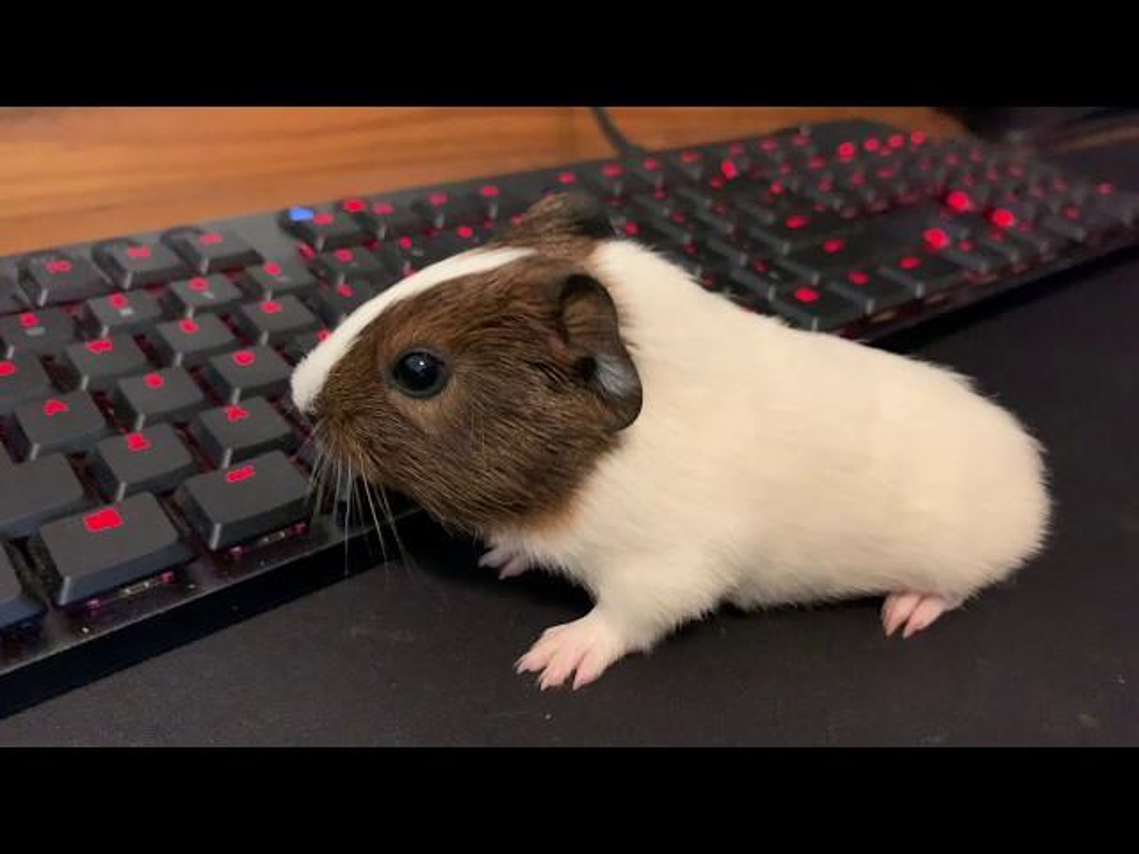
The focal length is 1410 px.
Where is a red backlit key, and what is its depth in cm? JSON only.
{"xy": [107, 548], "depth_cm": 21.0}
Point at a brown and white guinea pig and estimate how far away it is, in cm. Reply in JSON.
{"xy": [666, 442], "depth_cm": 23.9}
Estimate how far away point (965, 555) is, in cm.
24.7
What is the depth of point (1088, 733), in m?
0.218
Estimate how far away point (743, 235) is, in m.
0.327
